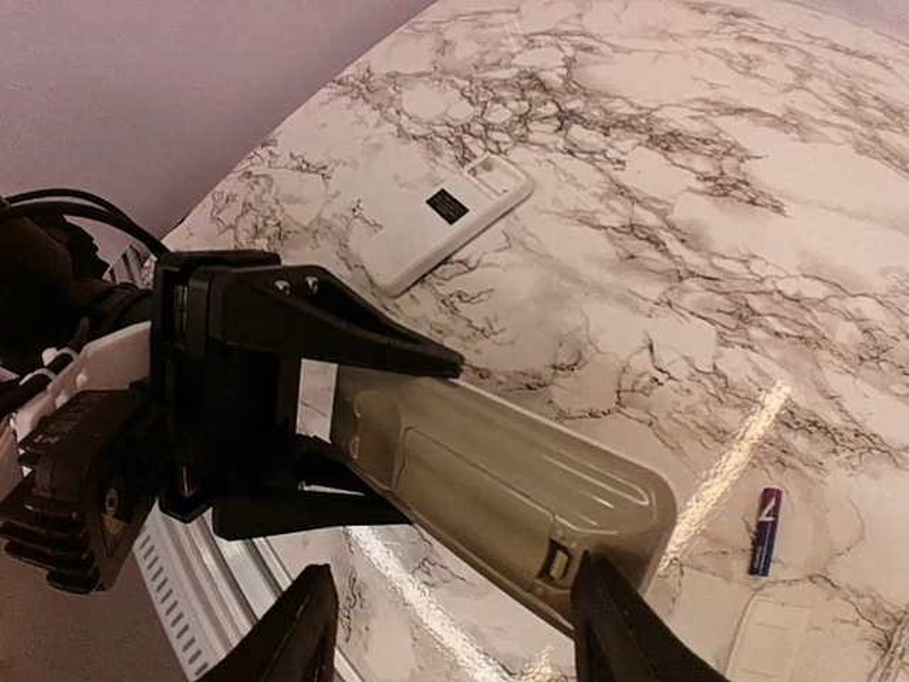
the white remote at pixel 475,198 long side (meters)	0.133
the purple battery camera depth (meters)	0.190
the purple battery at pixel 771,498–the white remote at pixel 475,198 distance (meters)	0.267
